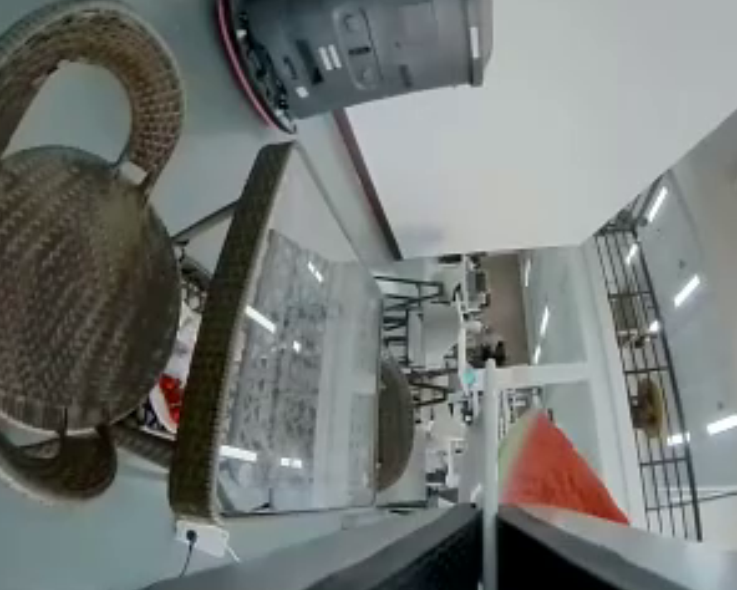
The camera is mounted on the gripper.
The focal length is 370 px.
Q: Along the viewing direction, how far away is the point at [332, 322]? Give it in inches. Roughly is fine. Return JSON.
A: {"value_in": 32}
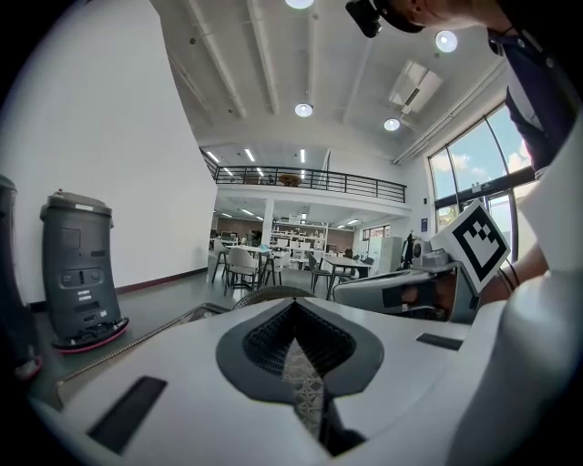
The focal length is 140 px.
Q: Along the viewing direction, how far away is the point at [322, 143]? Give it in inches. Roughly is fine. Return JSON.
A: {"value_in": 196}
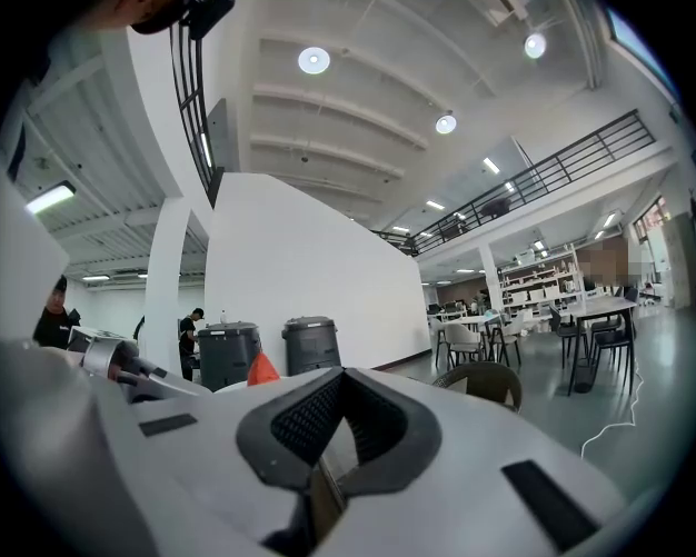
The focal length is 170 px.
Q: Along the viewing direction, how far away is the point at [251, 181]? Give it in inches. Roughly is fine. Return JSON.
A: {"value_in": 93}
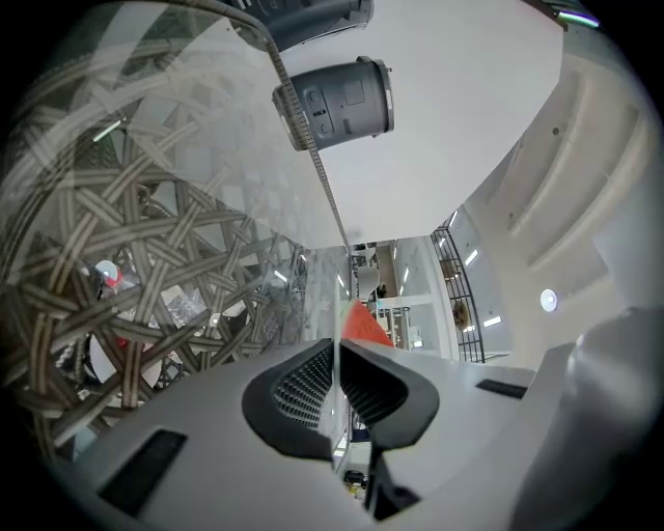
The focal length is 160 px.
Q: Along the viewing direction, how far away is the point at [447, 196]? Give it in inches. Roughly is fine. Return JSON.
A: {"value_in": 80}
